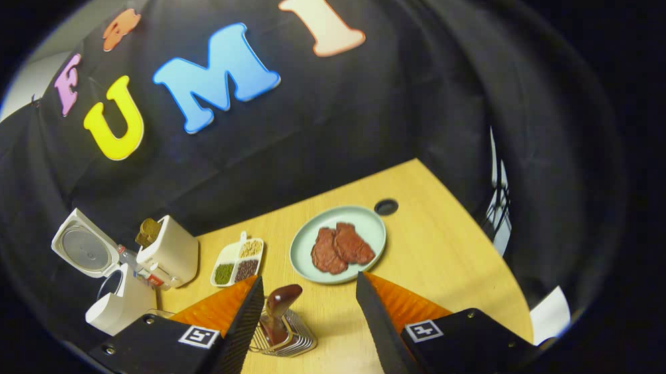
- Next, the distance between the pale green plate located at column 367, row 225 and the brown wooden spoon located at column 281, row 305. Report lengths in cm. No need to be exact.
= 29
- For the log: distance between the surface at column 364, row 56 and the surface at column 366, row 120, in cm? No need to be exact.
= 22
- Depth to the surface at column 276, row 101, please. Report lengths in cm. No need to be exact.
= 55
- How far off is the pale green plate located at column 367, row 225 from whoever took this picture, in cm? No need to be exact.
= 44
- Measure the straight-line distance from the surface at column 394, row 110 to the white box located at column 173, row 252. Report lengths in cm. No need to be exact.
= 79
